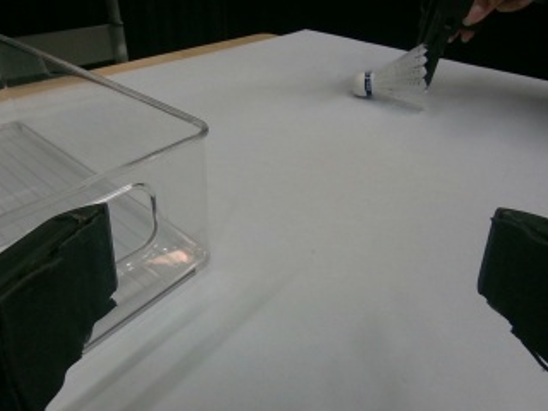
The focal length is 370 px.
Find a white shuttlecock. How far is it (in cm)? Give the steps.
Pixel: (396, 81)
Edge pixels: (387, 66), (403, 98)
Span in the image = sqrt((403 - 387)**2 + (98 - 66)**2) = 36 px
True span ~ 3.9 cm
Depth = focal length * true span / span in the image = 370 * 3.9 / 36 = 40.1 cm
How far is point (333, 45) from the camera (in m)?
0.587
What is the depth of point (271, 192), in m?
0.260
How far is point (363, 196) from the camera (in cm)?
26.2
